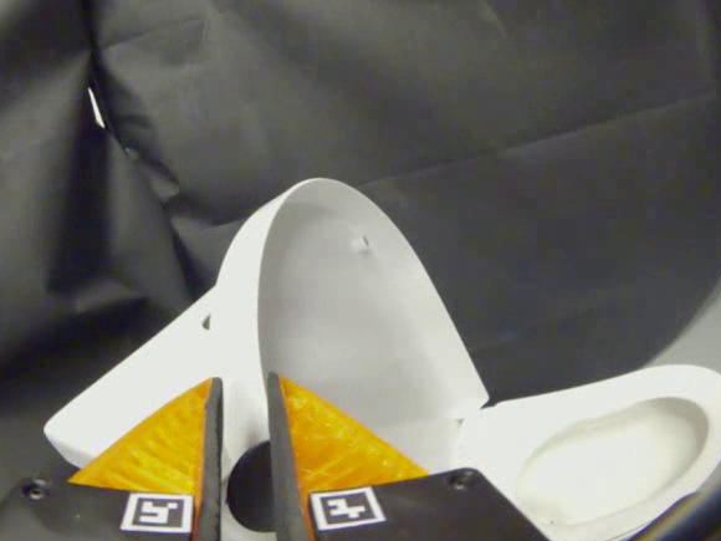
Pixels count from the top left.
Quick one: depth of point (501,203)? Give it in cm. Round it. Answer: I'd estimate 61 cm.
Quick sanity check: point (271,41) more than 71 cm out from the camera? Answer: no
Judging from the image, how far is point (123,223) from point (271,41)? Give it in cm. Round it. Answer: It's about 36 cm.
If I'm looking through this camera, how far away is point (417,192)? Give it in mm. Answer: Depth: 599 mm.
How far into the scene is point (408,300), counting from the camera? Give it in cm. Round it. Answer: Somewhere near 45 cm.
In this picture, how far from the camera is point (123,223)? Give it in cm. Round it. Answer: Close to 45 cm.
